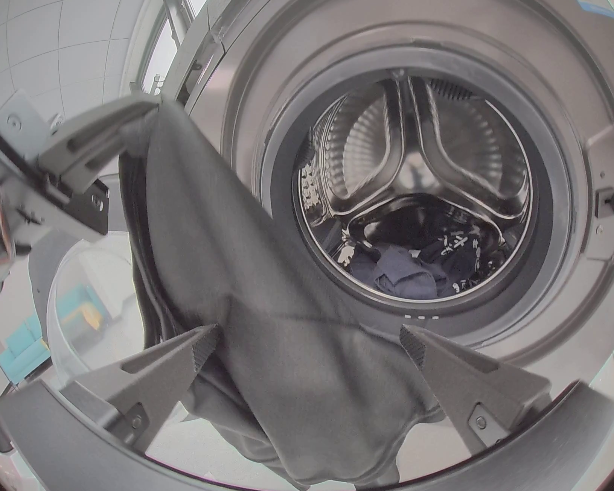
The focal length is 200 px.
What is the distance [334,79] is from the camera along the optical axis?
0.393 feet

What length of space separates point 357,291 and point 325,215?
28.8 centimetres

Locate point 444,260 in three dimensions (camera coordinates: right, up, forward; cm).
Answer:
(30.5, -3.9, 38.5)

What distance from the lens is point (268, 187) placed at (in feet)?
0.74

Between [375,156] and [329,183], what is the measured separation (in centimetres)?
15.5

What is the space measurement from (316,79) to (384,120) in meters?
0.30

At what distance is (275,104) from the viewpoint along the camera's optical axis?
16.7 cm

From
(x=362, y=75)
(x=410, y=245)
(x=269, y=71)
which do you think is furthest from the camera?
(x=410, y=245)

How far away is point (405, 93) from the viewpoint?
298 mm

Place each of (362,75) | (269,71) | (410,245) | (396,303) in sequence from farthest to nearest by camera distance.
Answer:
(410,245) → (396,303) → (269,71) → (362,75)

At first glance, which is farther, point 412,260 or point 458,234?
point 458,234

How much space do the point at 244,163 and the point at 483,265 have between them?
0.48 meters

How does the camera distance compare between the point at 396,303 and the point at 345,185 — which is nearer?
the point at 396,303

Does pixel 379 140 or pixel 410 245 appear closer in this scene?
pixel 379 140

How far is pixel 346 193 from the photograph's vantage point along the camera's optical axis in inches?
19.71

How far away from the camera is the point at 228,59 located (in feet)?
0.49

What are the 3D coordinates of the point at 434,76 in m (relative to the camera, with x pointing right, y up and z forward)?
(0.085, 0.109, 0.085)

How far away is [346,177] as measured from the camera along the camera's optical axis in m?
0.48

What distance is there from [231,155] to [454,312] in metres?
0.37

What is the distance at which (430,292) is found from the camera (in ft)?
0.93

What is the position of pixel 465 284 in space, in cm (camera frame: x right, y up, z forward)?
(32.7, -8.7, 33.8)

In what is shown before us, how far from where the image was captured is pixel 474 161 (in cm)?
29.2

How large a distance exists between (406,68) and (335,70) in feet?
0.18
